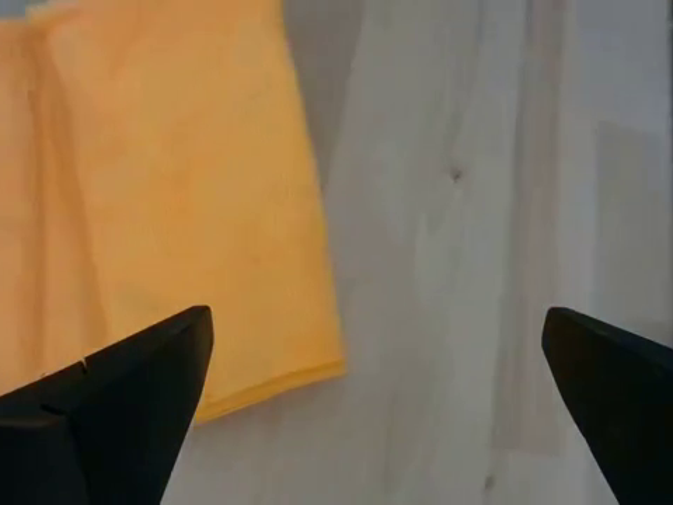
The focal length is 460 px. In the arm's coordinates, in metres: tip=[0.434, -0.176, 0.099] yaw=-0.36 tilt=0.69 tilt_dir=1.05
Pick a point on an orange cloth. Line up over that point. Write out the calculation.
Orange cloth: at (121, 209)
Where the gripper would land: (324, 373)
Gap right in the image ≈ -0.099 m
Gap up in the image ≈ 0.075 m
Image right, in the arm's axes = (cos(yaw), sin(yaw)) = (cos(-0.36), sin(-0.36)) = (0.936, -0.352)
Image up, in the arm's axes = (-sin(yaw), cos(yaw)) = (0.352, 0.936)
Move = gap right × image right + gap up × image up = -0.099 × (0.936, -0.352) + 0.075 × (0.352, 0.936) = (-0.066, 0.105) m
Goal = tip + move = (0.434, -0.176) + (-0.066, 0.105) = (0.368, -0.071) m
Length of the move = √((-0.066)² + 0.105²) = 0.124 m
Lined up already (within 0.02 m)? 0.124 ≥ 0.02, so no
